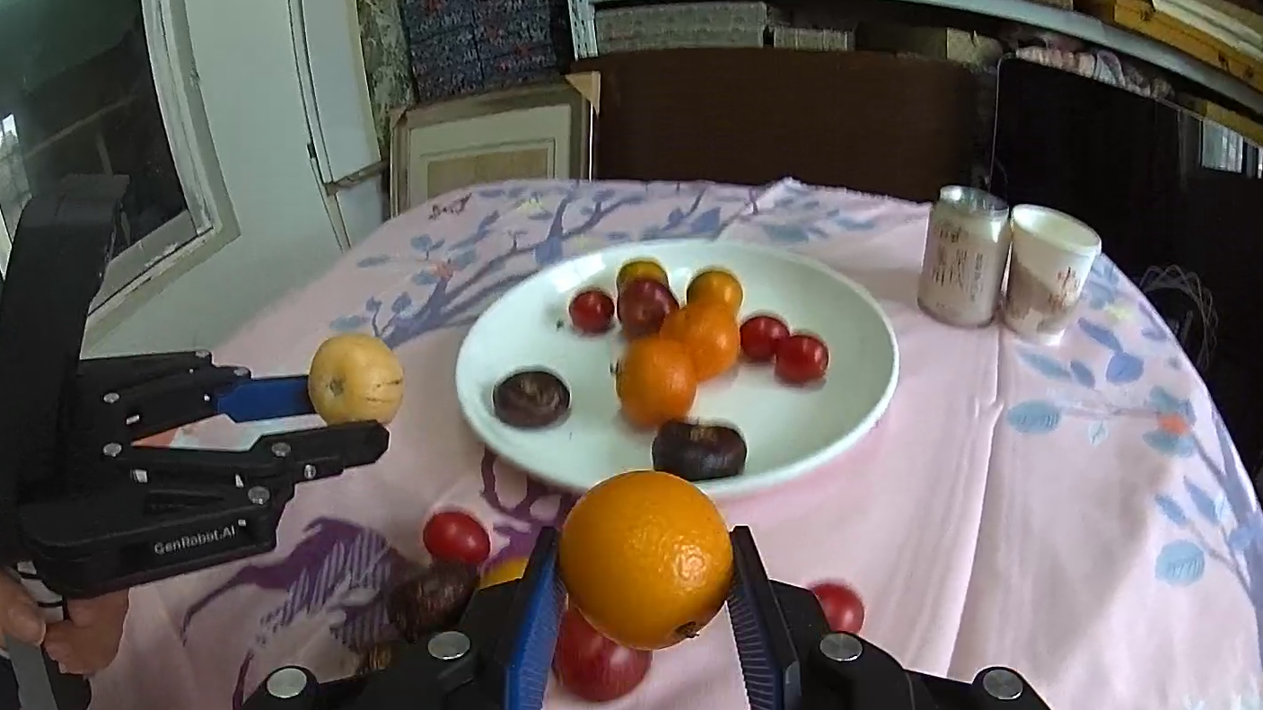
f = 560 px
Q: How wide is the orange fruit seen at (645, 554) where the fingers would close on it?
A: approximately 36 mm
